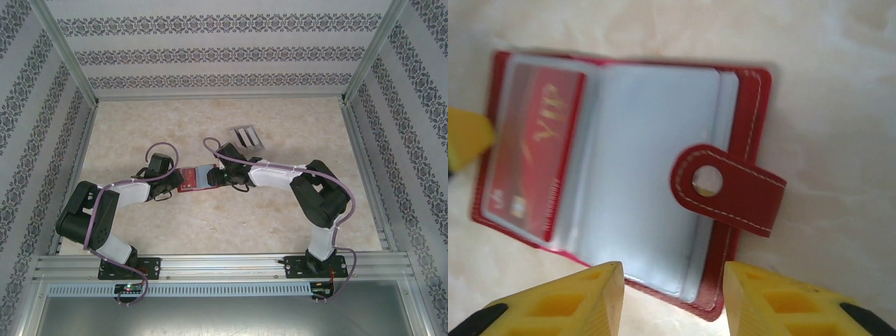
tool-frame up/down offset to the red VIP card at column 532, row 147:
Up by 2.1 cm
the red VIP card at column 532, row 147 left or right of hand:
Left
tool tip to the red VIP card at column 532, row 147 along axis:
6.6 cm
